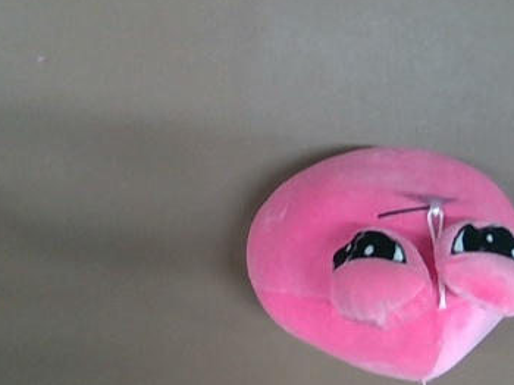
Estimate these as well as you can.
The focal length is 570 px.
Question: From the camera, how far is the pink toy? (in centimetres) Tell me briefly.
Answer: 28.3cm, roughly.

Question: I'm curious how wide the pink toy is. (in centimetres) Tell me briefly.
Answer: About 16.8cm across.

